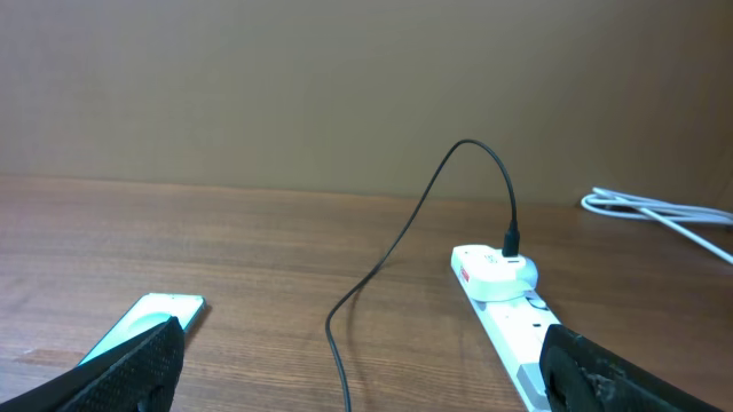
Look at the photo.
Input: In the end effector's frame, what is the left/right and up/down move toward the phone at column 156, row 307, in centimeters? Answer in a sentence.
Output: It's 20.5 cm to the left and 17.2 cm down in the gripper's frame.
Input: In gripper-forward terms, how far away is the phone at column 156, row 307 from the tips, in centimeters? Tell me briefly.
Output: 21.5 cm ahead.
